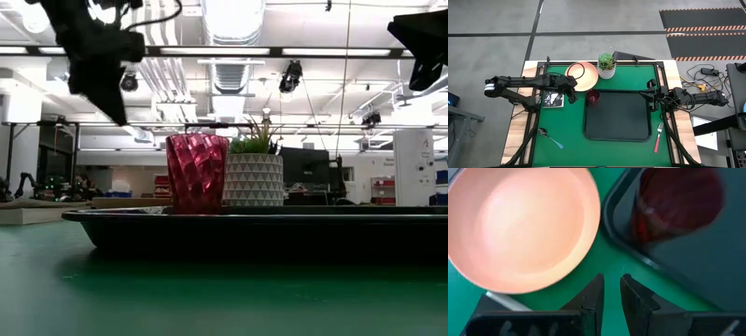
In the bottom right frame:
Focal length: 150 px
What is the two-direction offset between the gripper axis and the plate at (518, 224)? left by 0.157 metres and up by 0.013 metres
sideways offset the tray at (690, 270) vs gripper right by 0.153 metres
What's the approach distance from the fingertips to the tray at (690, 270)? about 0.144 metres
Along the approach direction, how far is the plate at (518, 224) past the fingertips? about 0.177 metres
